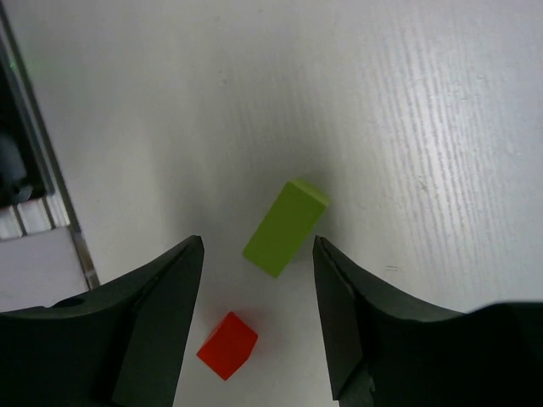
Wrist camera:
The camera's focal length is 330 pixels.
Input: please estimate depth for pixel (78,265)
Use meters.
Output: approx. 0.243 meters
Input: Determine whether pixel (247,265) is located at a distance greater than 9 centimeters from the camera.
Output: yes
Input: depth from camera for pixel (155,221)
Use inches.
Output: approx. 8.7 inches
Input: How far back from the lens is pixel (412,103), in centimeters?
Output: approx. 17.0 centimeters
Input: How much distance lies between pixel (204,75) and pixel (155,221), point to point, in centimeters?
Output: approx. 9.9 centimeters
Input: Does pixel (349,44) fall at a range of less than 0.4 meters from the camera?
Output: yes
